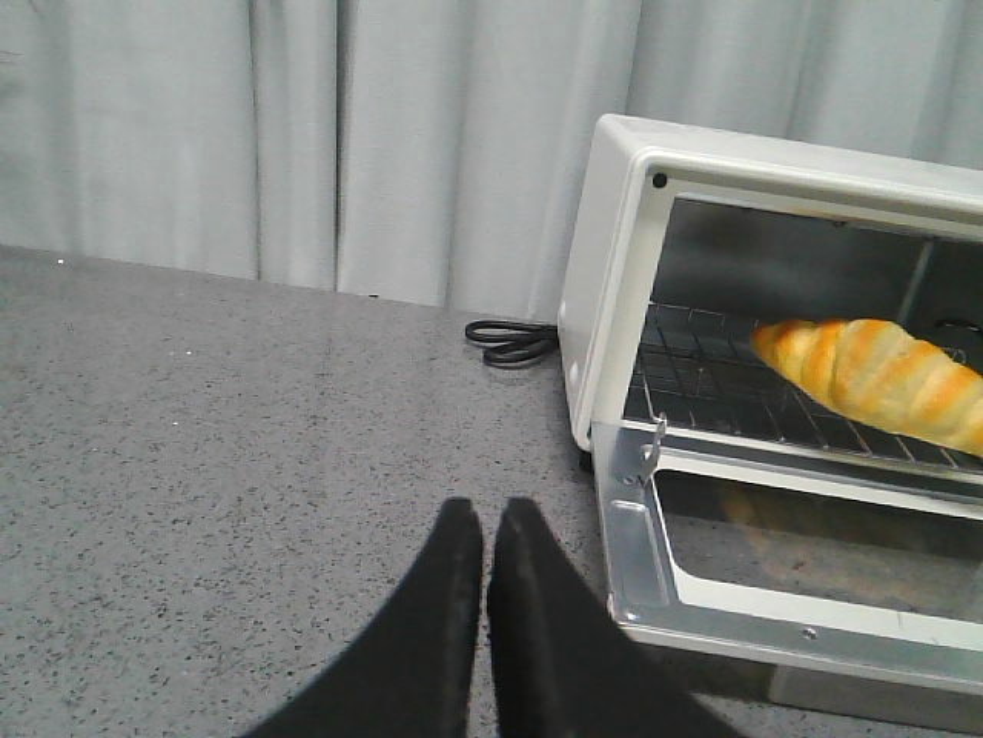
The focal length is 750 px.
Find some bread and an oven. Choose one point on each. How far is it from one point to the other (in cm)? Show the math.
Bread: pixel (885, 380), depth ≈ 40.9 cm
Oven: pixel (790, 537), depth ≈ 44.1 cm
Difference across the image ≈ 10.0 cm
Depth difference = 44.1 − 40.9 = 3.2 cm
Total distance = √(difference across the image² + depth difference²) = √(10.0² + 3.2²) = 10.5 cm
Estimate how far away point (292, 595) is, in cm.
34.3
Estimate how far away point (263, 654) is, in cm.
31.1
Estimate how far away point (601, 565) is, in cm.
39.4
